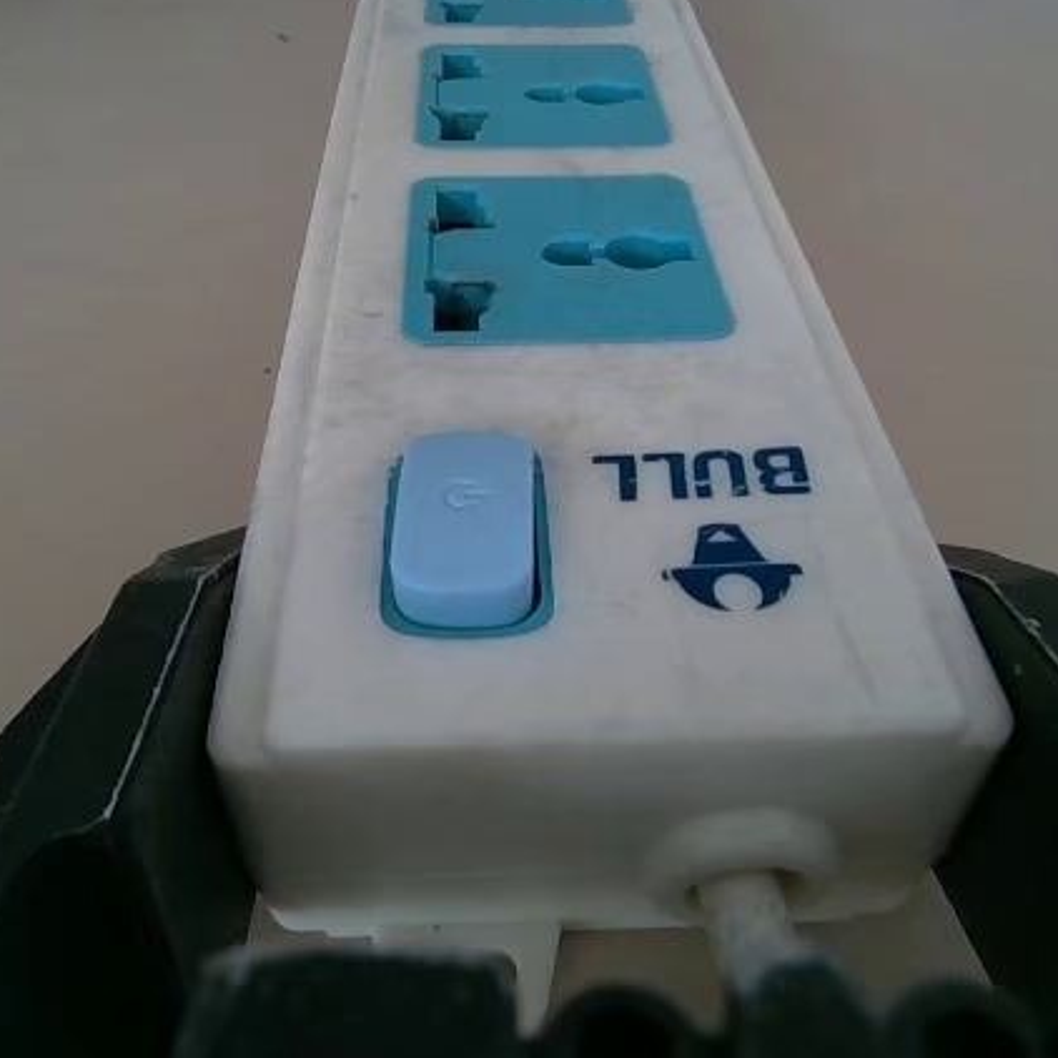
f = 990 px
Give your best guess for how wide the blue switch at pixel <462, 550> is. Measure in cm.
1.0 centimetres
How far off is the blue switch at pixel <462, 550> from whoever took this picture?
1: 7.1 centimetres
2: 4.3 centimetres
1
